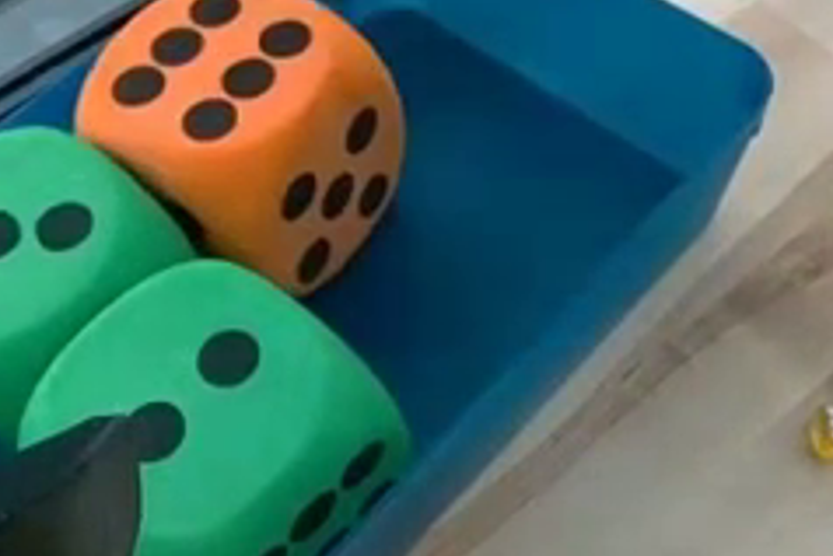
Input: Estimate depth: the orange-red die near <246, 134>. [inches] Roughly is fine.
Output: about 13 inches
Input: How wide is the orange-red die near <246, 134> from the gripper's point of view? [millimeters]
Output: about 104 millimeters
